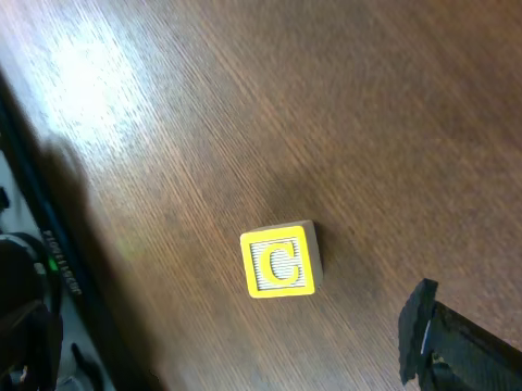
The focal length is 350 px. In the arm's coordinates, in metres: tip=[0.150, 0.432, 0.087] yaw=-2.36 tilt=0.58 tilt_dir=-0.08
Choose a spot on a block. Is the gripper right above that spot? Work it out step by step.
Block: at (278, 246)
Going straight down, the gripper lands at: (273, 272)
Gap right in the picture ≈ 0.003 m
Gap up in the picture ≈ 0.012 m
Picture right, in the arm's axes = (cos(yaw), sin(yaw)) = (cos(-2.36), sin(-2.36)) = (-0.710, -0.704)
Picture up, in the arm's axes = (-sin(yaw), cos(yaw)) = (0.704, -0.710)
Move = gap right · picture right + gap up · picture up = 0.003 · (-0.710, -0.704) + 0.012 · (0.704, -0.710) = (0.006, -0.011) m
New position = tip + move = (0.150, 0.432) + (0.006, -0.011) = (0.156, 0.421) m
Length of the move = √(0.006² + (-0.011)²) = 0.013 m
Lined up (within 0.02 m)? 0.013 < 0.02, so yes
